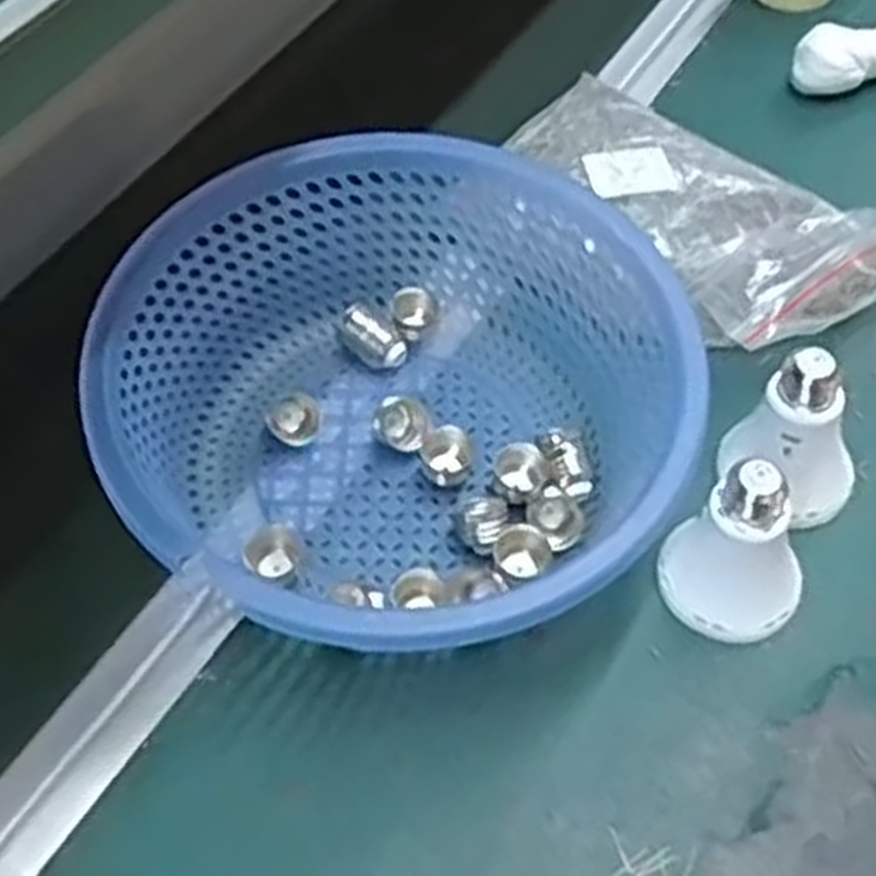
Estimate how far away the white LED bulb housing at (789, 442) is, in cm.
55.1
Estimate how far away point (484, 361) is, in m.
0.501
